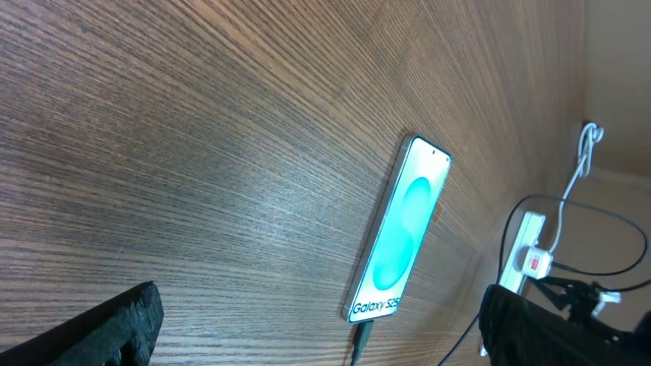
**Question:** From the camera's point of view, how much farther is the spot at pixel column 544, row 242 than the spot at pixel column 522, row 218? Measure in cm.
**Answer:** 23.4

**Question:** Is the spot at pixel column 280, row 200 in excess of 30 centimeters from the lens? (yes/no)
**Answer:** no

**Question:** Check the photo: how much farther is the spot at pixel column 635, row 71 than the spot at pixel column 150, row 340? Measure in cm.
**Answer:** 45.7

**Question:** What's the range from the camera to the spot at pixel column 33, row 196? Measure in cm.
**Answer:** 10.0

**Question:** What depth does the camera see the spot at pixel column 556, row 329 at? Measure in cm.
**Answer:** 6.7

